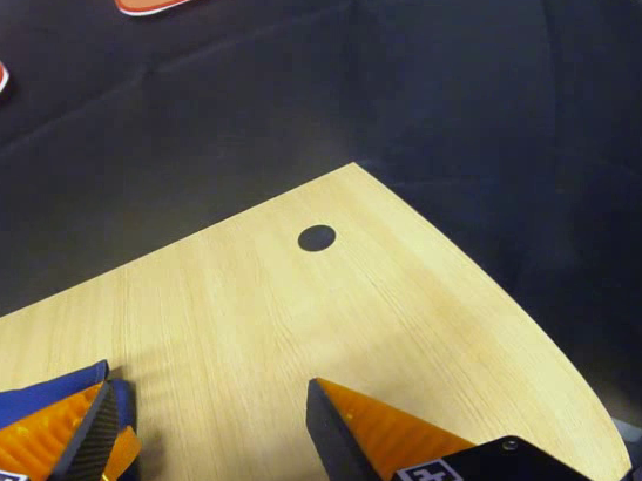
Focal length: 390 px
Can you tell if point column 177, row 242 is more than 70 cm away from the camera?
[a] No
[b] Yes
a
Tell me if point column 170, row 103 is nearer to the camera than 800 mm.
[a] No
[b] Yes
b
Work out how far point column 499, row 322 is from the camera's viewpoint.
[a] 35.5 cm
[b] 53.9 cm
a
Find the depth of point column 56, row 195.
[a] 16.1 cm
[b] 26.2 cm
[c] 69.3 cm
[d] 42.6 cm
d
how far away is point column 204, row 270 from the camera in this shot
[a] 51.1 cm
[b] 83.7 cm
a
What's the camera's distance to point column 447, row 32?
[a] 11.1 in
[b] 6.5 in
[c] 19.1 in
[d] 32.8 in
c
